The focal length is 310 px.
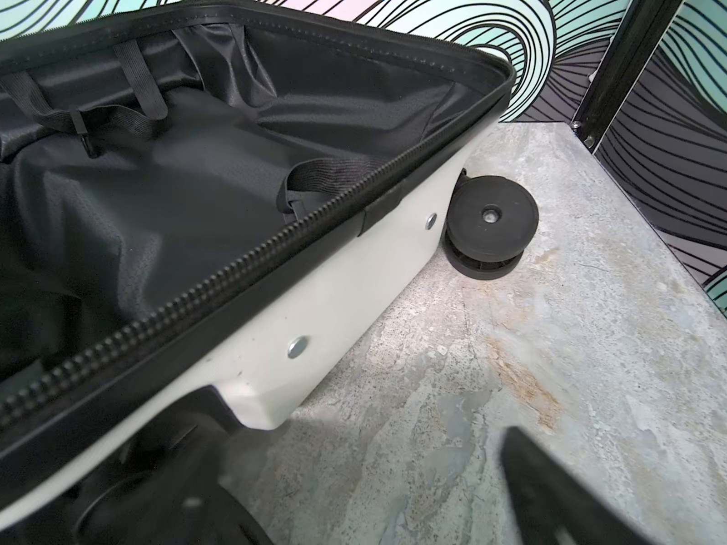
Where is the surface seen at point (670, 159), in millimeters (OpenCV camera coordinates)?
(315, -109, 325)

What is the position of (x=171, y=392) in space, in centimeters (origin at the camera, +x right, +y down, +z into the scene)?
(-5.2, 3.0, 8.1)

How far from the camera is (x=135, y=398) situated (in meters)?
0.07

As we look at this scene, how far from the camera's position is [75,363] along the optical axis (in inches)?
2.40

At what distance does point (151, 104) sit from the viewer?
0.955 feet

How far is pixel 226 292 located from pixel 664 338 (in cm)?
27.3

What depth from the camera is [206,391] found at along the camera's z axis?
0.10 m

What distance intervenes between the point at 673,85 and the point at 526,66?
0.14 m

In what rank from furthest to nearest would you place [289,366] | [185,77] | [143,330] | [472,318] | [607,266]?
[185,77], [607,266], [472,318], [289,366], [143,330]

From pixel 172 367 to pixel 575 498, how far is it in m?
0.10

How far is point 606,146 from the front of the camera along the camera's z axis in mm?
402

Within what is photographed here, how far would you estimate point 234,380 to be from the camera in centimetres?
10.4

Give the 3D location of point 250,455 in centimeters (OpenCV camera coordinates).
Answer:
(-5.9, 8.8, 15.6)

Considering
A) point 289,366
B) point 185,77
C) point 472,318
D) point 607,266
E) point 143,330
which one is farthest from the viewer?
point 185,77

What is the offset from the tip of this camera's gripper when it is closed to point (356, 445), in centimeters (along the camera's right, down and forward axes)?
(-0.1, 3.5, 6.7)

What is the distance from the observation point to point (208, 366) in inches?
3.54

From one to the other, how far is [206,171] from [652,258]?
38.1cm

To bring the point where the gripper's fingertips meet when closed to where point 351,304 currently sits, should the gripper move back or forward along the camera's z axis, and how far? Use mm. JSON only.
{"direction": "forward", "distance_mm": 58}

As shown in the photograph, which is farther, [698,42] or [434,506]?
[698,42]

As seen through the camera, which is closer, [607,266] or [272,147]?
[607,266]

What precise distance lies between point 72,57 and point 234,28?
148 mm

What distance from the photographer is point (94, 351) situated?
63mm

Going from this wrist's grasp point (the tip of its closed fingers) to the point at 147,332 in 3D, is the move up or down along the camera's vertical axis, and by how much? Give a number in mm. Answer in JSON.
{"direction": "up", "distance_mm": 37}

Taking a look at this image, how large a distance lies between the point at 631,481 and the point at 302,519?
0.17 m

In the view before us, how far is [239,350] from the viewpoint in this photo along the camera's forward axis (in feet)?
0.32

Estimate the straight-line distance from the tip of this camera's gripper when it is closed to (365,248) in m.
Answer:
0.07

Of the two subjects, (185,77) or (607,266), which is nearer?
(607,266)
